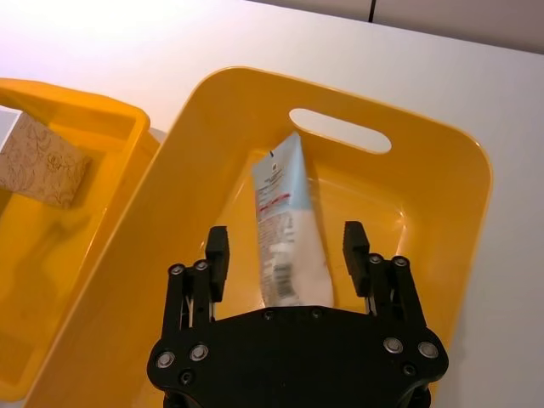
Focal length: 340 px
dist the point at (x=35, y=306) to the point at (x=77, y=368) (inches) = 6
the point at (x=386, y=370) depth (from camera) (inches) = 4
the point at (x=237, y=116) distance from viewpoint (inches) = 11
3D dist the point at (x=386, y=370) to the point at (x=431, y=247) (inches) = 7
the point at (x=35, y=306) depth (inches) = 13
